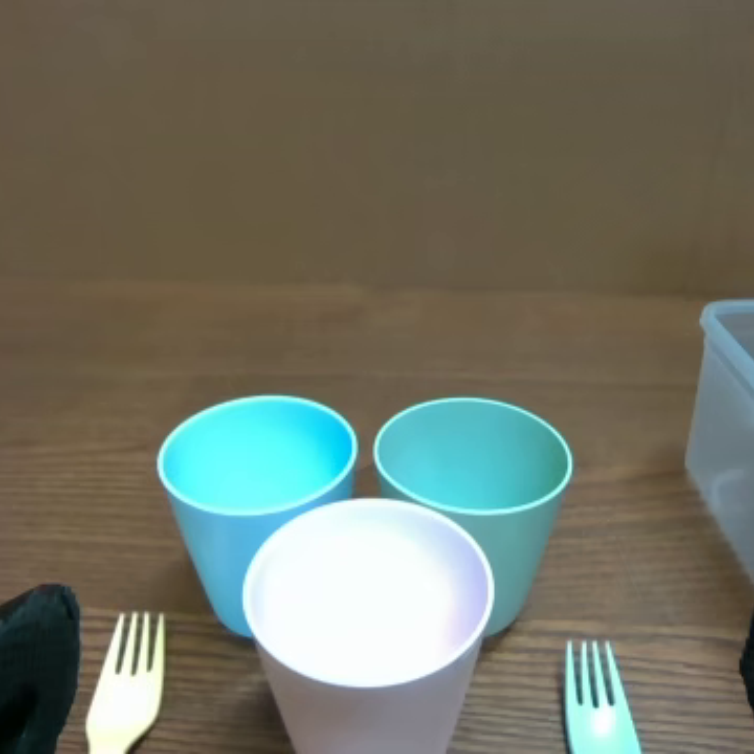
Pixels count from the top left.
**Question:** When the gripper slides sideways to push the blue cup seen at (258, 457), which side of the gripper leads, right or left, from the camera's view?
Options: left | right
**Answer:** left

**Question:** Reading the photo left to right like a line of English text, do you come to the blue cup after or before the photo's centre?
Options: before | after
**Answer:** before

